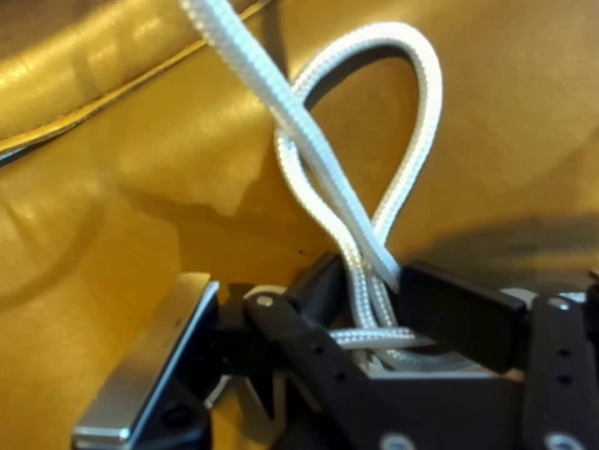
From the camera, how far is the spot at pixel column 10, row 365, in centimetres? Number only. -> 16.5
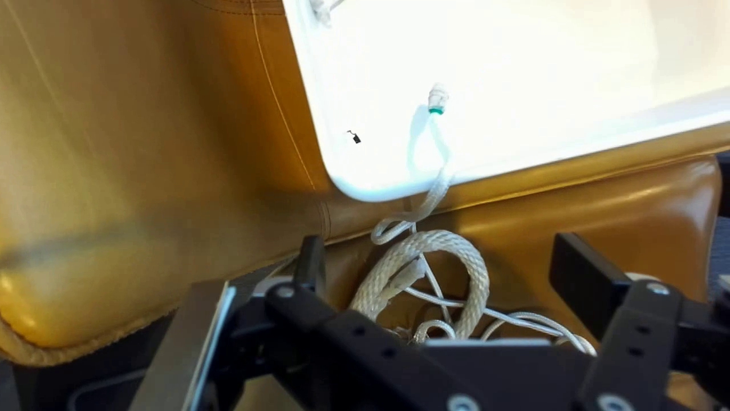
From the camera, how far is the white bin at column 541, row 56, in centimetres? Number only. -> 36.7
